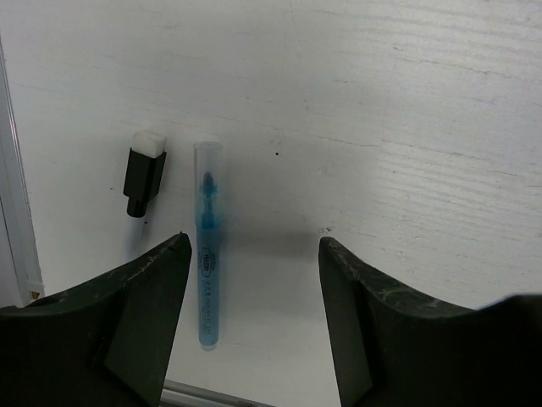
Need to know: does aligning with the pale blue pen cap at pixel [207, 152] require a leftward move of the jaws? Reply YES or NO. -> YES.
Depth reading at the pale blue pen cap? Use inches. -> 5.7 inches.
